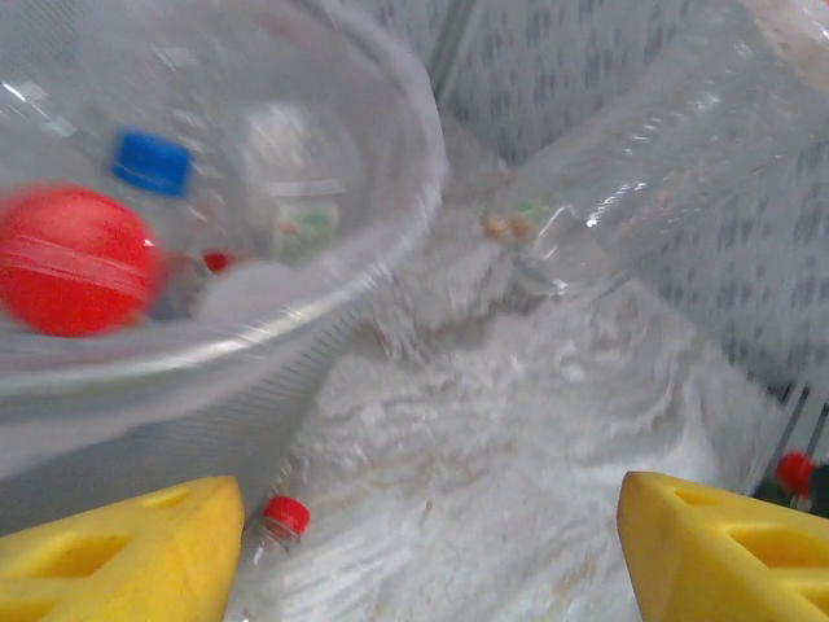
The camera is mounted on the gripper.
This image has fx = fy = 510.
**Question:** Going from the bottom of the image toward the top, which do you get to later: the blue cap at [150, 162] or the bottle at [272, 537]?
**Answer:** the blue cap

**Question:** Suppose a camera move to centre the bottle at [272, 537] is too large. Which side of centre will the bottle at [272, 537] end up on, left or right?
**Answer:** right

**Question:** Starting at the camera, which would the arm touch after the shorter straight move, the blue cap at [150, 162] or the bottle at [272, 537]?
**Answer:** the blue cap

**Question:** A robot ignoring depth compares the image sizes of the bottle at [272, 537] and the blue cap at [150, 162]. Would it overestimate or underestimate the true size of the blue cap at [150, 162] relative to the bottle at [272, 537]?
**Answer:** overestimate

